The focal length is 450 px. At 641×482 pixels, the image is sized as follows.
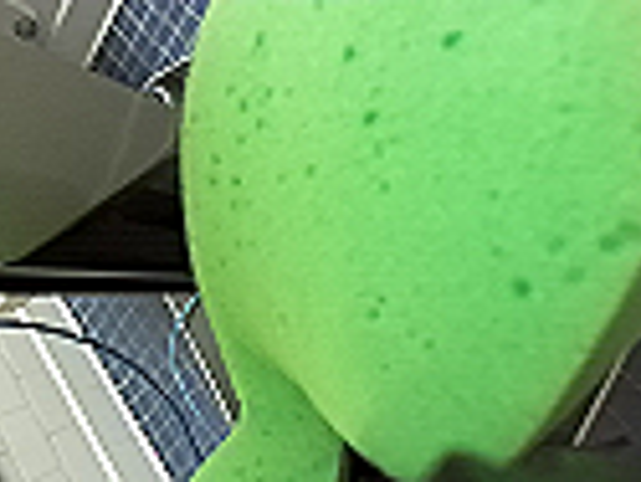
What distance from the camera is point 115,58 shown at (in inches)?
42.65

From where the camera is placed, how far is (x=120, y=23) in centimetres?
106.3

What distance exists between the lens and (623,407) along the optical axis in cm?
36.1

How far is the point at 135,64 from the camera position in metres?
1.052
